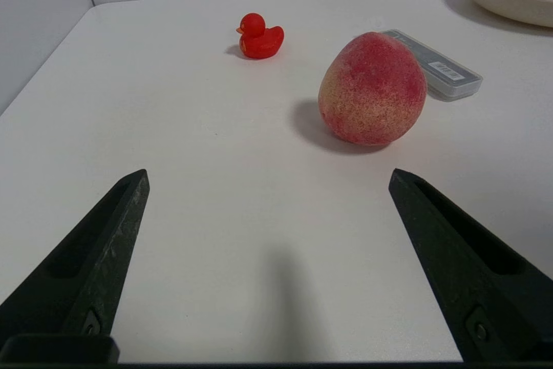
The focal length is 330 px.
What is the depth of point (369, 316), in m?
0.174
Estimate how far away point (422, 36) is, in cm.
38.1
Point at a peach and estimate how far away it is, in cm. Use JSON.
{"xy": [373, 88], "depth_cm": 21.7}
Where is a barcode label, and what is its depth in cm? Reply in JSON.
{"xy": [437, 64], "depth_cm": 30.8}
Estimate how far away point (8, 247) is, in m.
0.223
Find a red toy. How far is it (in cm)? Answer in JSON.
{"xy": [261, 40], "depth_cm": 35.8}
